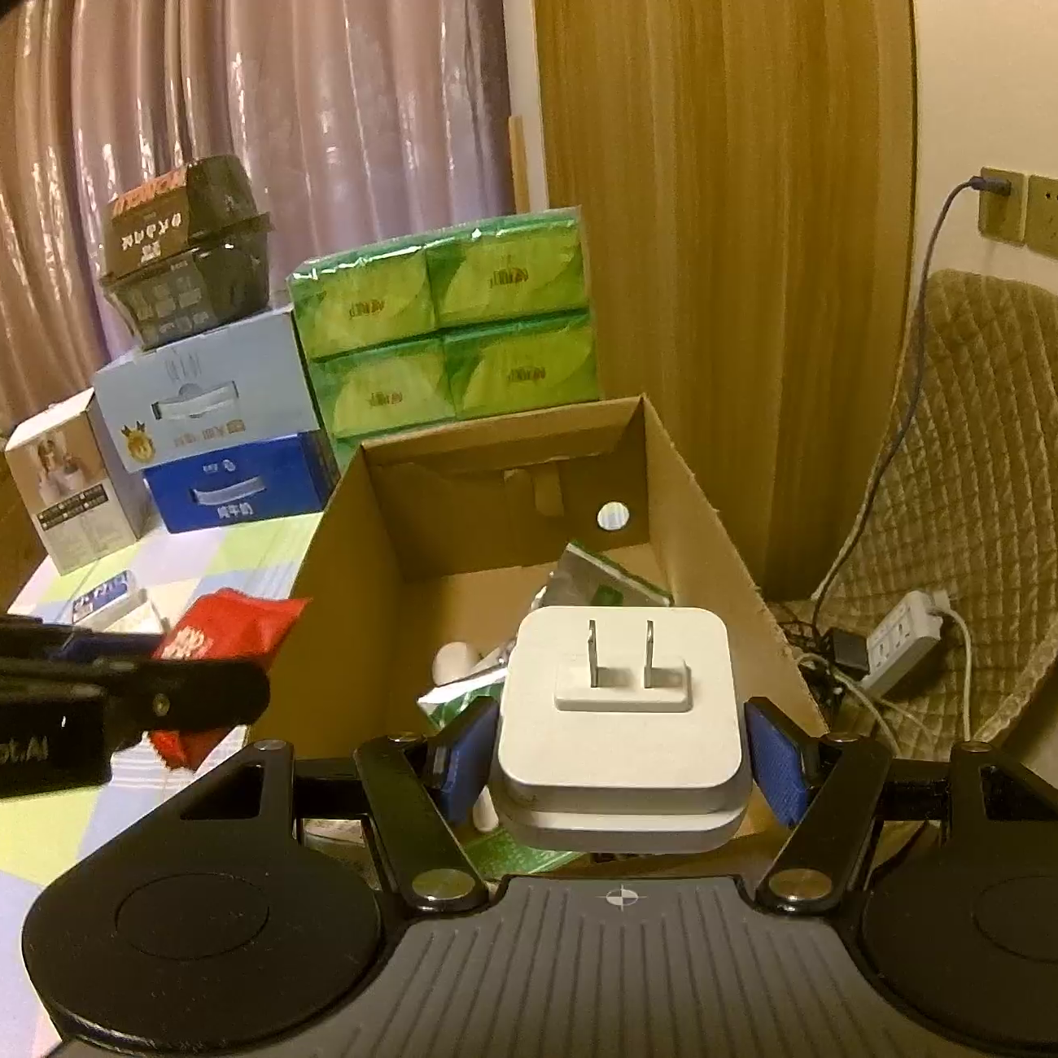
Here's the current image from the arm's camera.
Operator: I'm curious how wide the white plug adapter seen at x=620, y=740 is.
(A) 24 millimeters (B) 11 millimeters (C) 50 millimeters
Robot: C
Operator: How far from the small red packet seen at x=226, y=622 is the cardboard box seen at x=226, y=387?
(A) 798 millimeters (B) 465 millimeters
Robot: B
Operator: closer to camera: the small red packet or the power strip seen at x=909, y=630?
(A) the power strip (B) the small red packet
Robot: B
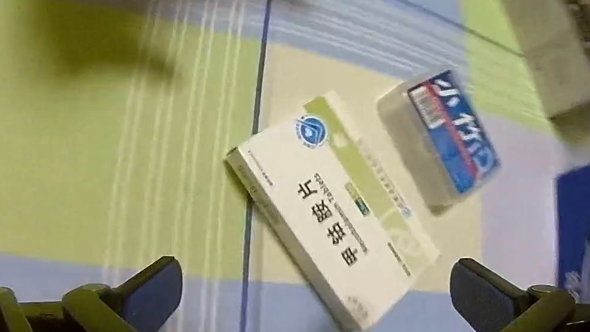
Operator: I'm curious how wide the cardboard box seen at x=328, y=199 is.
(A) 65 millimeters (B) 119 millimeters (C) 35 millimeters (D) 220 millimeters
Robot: A
